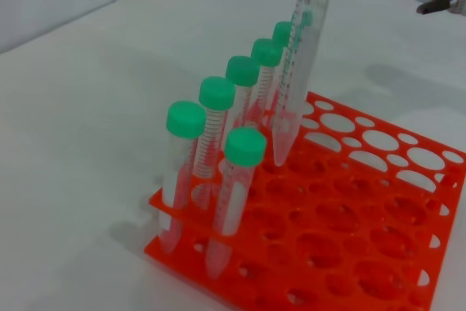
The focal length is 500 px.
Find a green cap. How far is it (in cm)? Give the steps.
Pixel: (245, 147)
Opposite edges: (225, 147), (265, 147)
Apparent size = 265 - 225 = 40 px
Actual size ≈ 2.0 cm
Distance = focal length × actual size / apparent size = 500 × 2.0 / 40 = 25.0 cm
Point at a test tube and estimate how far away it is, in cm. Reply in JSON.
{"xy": [186, 116], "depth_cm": 26.0}
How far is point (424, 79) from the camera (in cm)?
60.7
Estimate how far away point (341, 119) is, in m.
0.439
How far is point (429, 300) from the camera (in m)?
0.277
